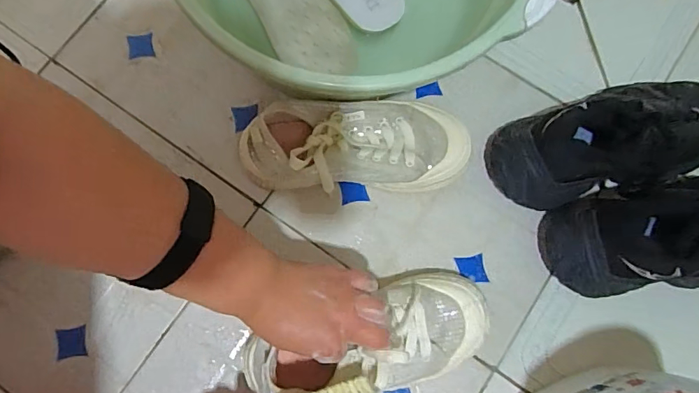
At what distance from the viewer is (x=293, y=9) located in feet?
1.599

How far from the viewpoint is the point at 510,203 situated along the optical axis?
1.773 ft

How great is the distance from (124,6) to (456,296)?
0.500 metres

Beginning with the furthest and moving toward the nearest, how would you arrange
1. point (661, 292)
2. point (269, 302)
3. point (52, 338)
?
point (661, 292), point (52, 338), point (269, 302)

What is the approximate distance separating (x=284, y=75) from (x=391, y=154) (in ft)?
0.487

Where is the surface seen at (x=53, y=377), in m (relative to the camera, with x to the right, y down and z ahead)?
(-0.302, 0.184, 0.454)

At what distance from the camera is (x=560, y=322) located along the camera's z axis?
1.722 feet

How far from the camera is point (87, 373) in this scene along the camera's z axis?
18.02 inches

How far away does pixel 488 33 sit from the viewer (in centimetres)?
41.5

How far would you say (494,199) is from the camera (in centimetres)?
53.8

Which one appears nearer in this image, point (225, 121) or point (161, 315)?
point (161, 315)

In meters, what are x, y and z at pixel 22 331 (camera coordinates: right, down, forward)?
(-0.340, 0.140, 0.459)

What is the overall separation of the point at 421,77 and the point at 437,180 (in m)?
0.133

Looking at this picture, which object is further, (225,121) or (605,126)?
(225,121)

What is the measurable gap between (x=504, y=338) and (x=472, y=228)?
0.120 meters

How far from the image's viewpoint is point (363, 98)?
50.7 cm

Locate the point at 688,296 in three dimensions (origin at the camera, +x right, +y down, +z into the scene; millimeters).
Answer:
(359, 107, 537)

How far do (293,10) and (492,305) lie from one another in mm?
378

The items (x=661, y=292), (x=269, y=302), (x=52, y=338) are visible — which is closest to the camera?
(x=269, y=302)

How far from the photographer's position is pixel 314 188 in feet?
1.710

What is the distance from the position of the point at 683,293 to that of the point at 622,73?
255 millimetres

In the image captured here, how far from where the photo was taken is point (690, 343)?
0.527 m

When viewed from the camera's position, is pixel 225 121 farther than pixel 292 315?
Yes
